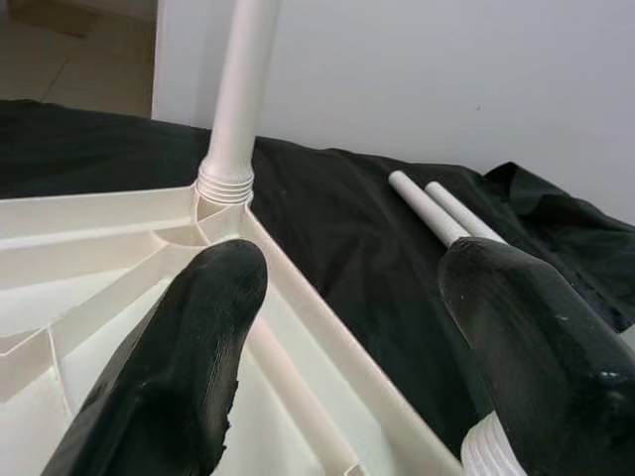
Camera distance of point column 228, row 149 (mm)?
About 306 mm

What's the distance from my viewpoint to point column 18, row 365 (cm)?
About 20.6 cm

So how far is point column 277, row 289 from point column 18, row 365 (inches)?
About 6.6 in

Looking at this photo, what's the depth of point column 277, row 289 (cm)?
About 31.8 cm

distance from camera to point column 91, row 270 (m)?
About 0.278 m

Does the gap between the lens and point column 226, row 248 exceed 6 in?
Nope

